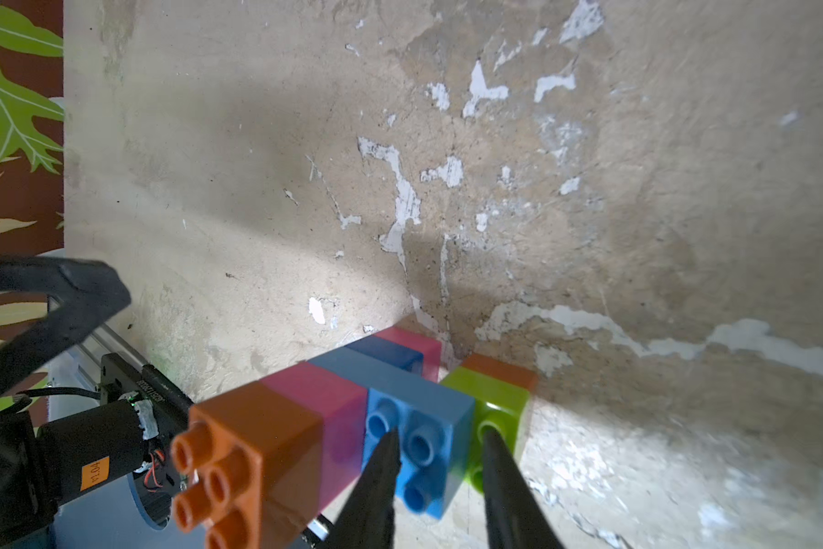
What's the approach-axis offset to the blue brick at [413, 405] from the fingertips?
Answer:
0.3 in
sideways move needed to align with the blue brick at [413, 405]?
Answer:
0.3 in to the left
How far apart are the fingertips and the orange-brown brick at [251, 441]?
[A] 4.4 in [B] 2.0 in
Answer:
[B] 2.0 in
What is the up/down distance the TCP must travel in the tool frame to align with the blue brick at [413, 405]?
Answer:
0.3 in up
